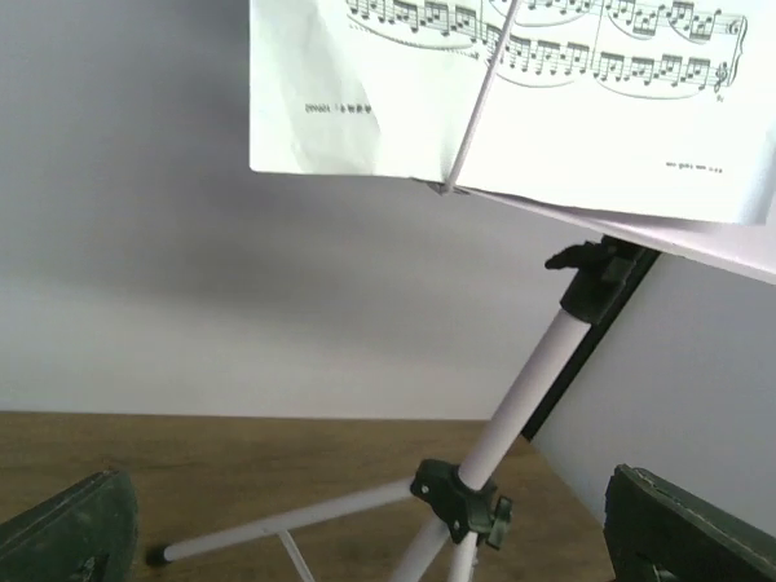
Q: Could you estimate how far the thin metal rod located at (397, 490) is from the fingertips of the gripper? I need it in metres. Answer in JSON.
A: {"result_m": 0.28}
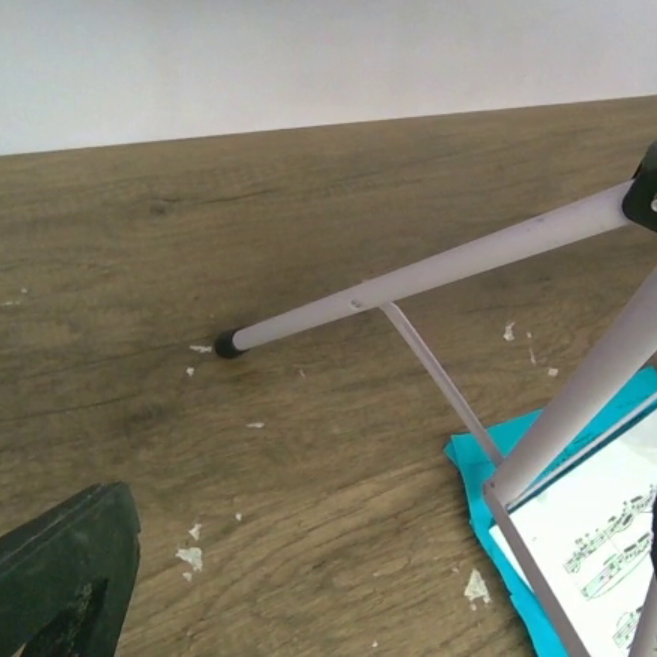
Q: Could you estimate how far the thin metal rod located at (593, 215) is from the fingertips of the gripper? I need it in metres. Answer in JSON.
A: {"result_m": 0.14}
